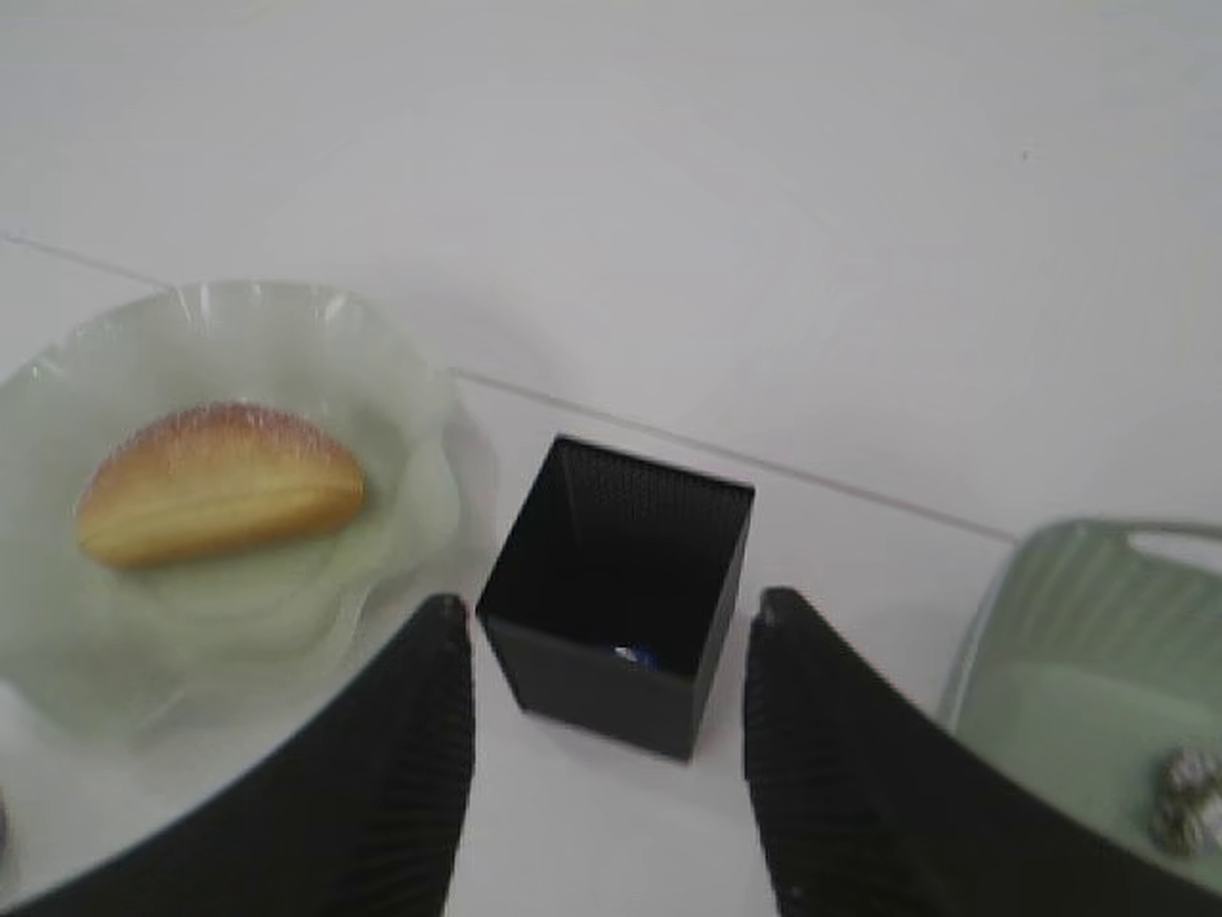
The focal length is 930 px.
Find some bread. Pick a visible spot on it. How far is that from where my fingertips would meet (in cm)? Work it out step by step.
Where the fingertips would meet: pixel (605, 620), depth ≈ 12.1 cm
Bread: pixel (212, 480), depth ≈ 37.4 cm
Ahead = object depth - fingertip depth = 37.4 - 12.1 = 25.3 cm
Right of the fingertips ≈ -15.8 cm
Down from the fingertips ≈ -0.3 cm
Straight-line distance = √(ahead² + right² + down²) = √(25.3² + (-15.8)² + (-0.3)²) = 29.8 cm
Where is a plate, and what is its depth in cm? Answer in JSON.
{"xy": [384, 384], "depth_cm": 43.2}
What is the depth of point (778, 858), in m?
0.106
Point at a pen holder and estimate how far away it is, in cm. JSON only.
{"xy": [615, 591], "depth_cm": 39.4}
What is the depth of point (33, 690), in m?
0.348
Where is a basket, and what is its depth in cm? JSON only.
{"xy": [1068, 631], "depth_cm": 36.3}
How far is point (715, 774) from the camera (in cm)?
35.7
